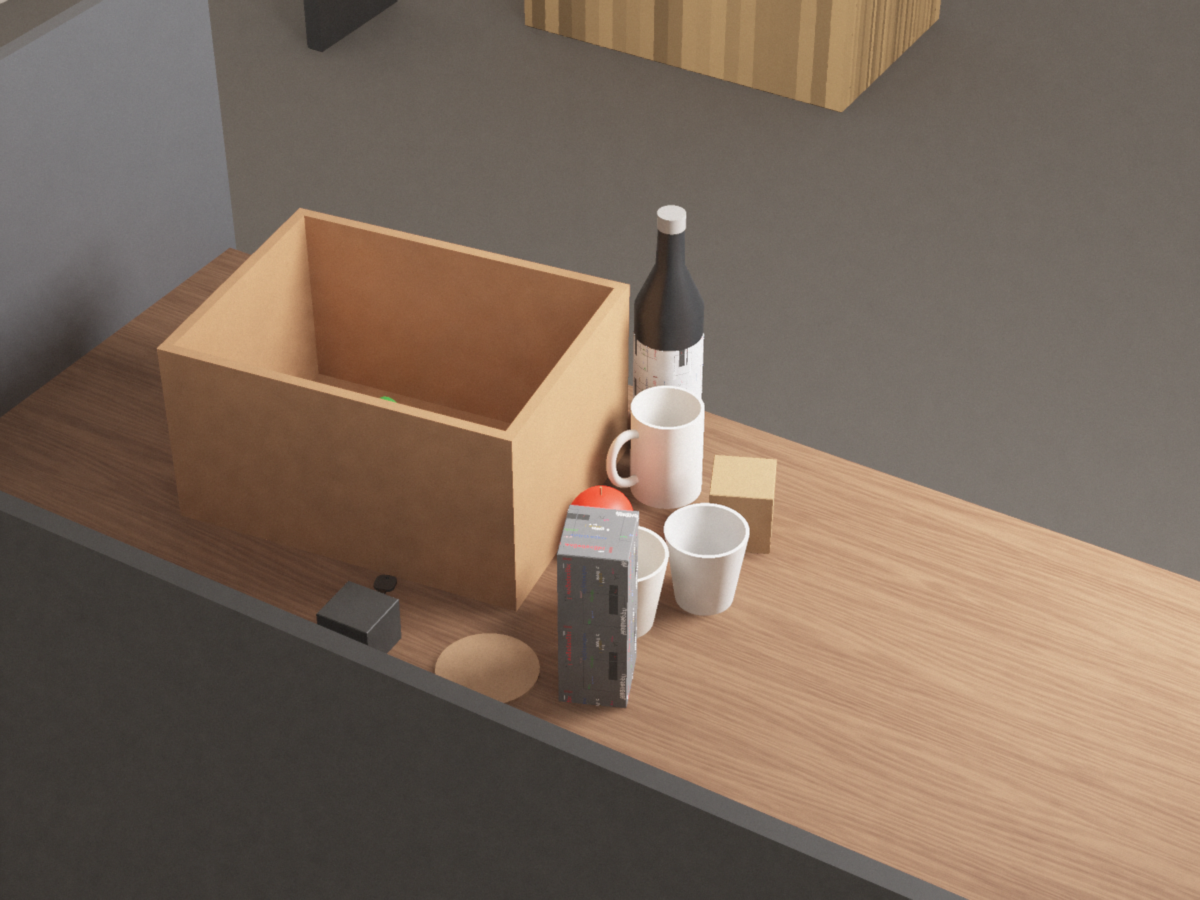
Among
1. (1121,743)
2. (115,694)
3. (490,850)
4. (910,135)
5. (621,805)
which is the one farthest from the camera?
(910,135)

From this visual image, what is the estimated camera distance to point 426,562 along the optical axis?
90.32 inches

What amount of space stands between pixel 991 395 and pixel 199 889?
2.216 m

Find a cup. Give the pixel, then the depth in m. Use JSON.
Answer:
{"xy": [705, 556], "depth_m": 2.215}

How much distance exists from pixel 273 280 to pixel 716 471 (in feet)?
1.761

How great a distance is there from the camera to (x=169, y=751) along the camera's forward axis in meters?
1.931

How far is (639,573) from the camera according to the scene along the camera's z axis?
2.274 metres

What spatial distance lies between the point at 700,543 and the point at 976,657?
30.5 cm

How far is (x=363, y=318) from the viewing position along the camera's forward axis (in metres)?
2.532

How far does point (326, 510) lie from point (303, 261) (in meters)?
0.341

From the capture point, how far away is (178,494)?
2387mm

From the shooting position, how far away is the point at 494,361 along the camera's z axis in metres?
2.490

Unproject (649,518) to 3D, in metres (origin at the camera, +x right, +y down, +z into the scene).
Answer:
(0.054, 0.074, 2.403)

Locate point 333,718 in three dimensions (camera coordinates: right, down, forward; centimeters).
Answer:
(-21.3, 21.5, 177.5)

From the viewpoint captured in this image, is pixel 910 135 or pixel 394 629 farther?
pixel 910 135

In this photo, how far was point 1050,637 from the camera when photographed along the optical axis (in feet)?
7.391

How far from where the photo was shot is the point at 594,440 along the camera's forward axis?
2385 mm

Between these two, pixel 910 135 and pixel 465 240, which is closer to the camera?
pixel 465 240
